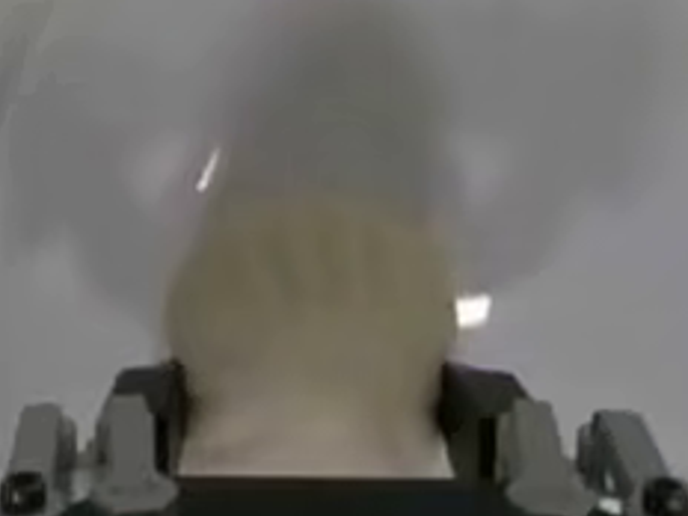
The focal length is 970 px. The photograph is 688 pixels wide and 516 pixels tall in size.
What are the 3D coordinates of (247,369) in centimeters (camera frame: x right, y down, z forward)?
(-2.2, 2.5, 22.3)

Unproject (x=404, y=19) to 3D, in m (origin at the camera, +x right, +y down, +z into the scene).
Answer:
(0.015, -0.060, 0.242)

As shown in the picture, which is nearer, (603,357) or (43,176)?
(43,176)

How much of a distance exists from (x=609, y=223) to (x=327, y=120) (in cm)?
7.8

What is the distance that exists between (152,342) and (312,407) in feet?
0.171

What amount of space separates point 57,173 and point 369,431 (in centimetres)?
9.6

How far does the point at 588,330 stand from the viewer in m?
0.261

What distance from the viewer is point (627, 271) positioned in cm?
25.9

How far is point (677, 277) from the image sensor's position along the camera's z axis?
10.25 inches

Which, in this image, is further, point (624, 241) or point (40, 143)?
point (624, 241)

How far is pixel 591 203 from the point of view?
0.255 m

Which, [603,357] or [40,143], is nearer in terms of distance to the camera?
[40,143]

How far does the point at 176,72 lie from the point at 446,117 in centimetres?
6.9

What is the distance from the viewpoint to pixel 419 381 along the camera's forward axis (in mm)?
227

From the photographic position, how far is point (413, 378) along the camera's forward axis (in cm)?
22.7

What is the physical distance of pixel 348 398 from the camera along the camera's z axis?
0.726 ft

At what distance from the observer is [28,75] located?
8.82 inches

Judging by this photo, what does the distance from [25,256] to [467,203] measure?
4.41 inches

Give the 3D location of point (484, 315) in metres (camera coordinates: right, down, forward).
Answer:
(0.036, 0.014, 0.258)

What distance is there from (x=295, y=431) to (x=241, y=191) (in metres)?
0.063

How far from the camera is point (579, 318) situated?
260 mm
